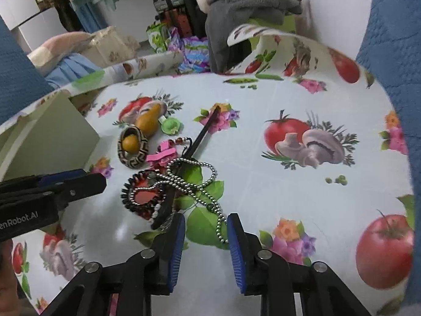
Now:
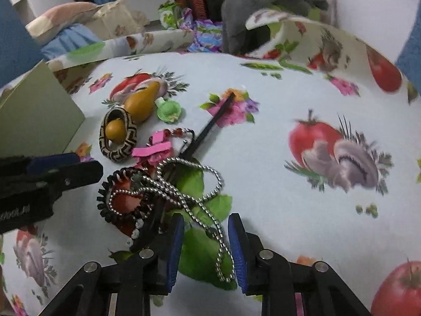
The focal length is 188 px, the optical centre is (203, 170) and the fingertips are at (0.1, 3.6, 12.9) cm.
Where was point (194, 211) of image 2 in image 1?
[197, 195]
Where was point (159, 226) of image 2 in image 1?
[172, 209]
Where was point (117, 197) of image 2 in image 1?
[137, 193]
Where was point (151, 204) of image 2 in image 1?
[164, 194]
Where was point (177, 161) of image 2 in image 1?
[181, 160]
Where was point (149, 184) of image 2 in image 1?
[162, 179]
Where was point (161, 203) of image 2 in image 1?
[172, 191]
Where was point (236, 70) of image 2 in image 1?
[220, 86]
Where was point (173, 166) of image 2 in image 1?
[178, 164]
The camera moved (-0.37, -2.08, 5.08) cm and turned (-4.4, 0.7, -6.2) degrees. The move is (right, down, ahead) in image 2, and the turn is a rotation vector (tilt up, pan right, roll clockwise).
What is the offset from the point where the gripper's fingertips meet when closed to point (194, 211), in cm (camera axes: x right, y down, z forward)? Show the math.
In image 1: (197, 195)
Lens distortion: small
Without the rotation = (197, 195) rotated by (4.4, -0.7, 6.2) degrees = (193, 180)
Disparity in y = 180 - 211 = -31 px
Pixels from centre = 180 - 170 = 10 px
Depth = (focal length * move down - pixels from centre * move ahead) / disparity = (188 * (-2.08) - 10 * 5.08) / (-31) = (-391.04 - 50.8) / (-31) = -441.84 / (-31) = 14.3 cm
Right of the camera = (x - centre x) * depth / focal length = (194 - 203) * 14.3 / 188 = -0.7 cm
Down from the camera = (y - centre y) * depth / focal length = (211 - 170) * 14.3 / 188 = 3.1 cm
From the fingertips = (right, down, depth) - fingertips = (-0.7, 3.1, 14.3) - (0.1, 3.6, 12.9) = (-0.8, -0.5, 1.4) cm
Would the fingertips close on that exact spot? maybe
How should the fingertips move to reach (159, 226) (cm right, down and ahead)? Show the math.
In image 1: (172, 209)
Lens distortion: too large to triangulate
Estimated depth ≈ 12.4 cm
Right of the camera ≈ -3.1 cm
Down from the camera ≈ 3.9 cm
From the fingertips = (right, down, depth) - fingertips = (-3.1, 3.9, 12.4) - (0.1, 3.6, 12.9) = (-3.2, 0.3, -0.5) cm
Would the fingertips close on that exact spot? maybe
